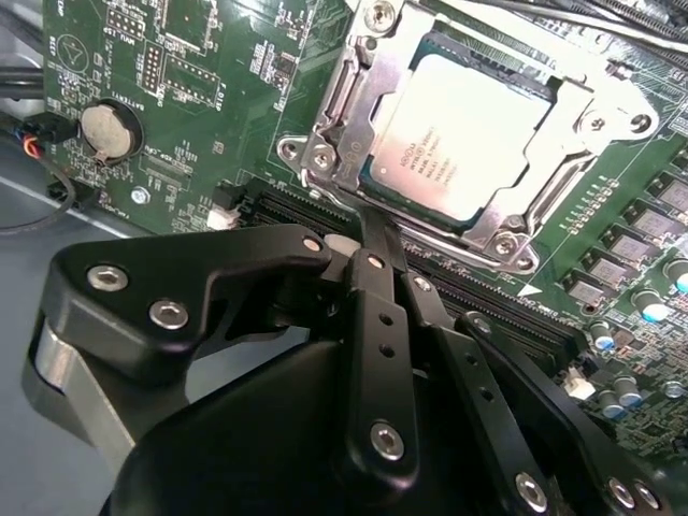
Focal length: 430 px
Looking at this photo, what's the depth of pixel column 661, row 172?
Answer: approx. 5.2 inches
I want to know how far pixel column 415, row 99 is from the camera.
Answer: approx. 5.0 inches
How far does pixel column 239, row 51 sit from pixel column 661, row 53?
Answer: approx. 4.9 inches
